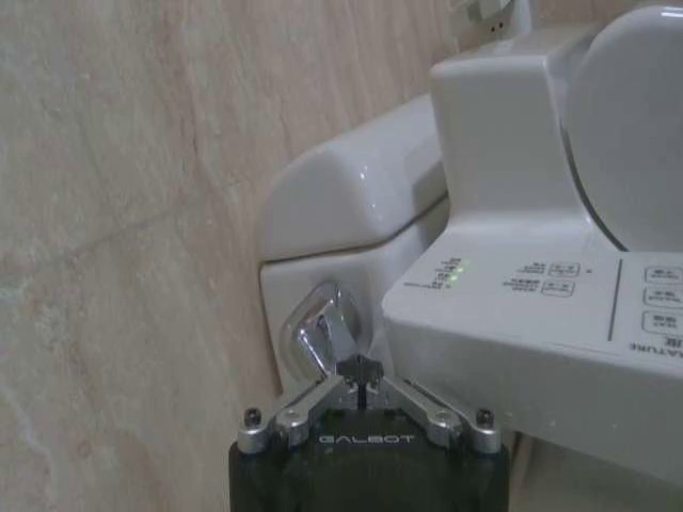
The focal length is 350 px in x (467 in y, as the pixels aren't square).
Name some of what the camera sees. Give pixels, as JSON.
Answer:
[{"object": "chrome flush lever", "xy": [320, 334]}]

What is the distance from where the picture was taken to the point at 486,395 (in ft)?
0.506

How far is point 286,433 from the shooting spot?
0.400 ft

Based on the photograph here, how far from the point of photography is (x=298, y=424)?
0.124 metres
